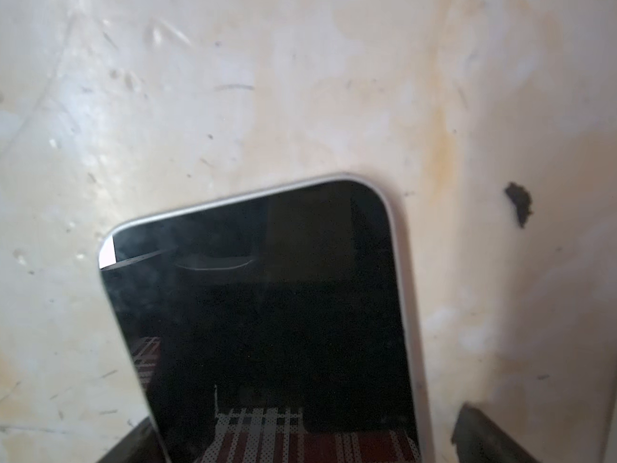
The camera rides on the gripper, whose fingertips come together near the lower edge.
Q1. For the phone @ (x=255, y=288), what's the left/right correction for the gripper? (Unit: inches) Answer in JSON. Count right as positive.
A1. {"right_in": -0.6}

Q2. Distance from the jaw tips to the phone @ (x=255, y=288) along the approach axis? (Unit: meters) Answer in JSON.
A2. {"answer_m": 0.010}

